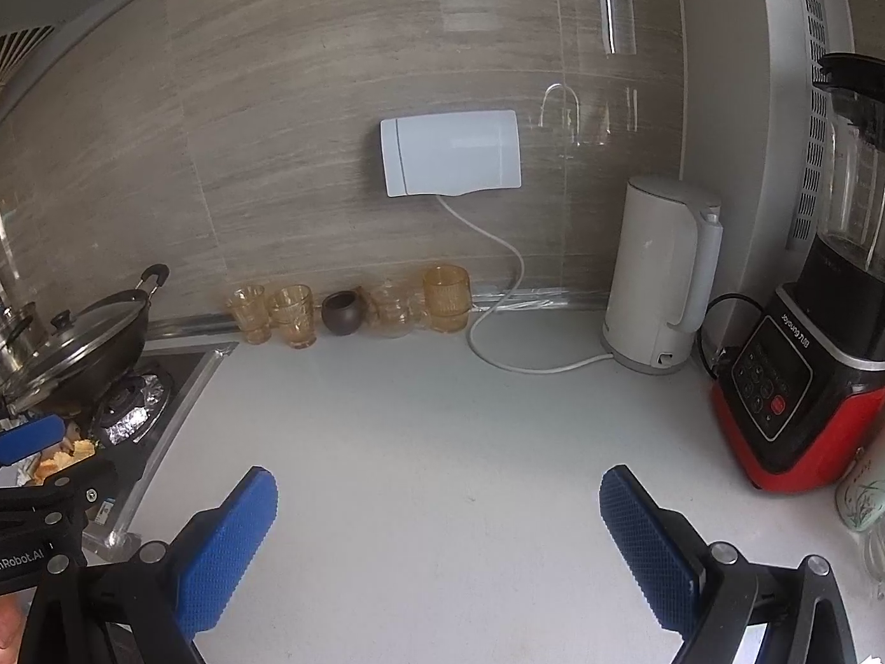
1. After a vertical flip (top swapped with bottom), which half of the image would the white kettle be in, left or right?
right
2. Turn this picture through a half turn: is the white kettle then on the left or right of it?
left
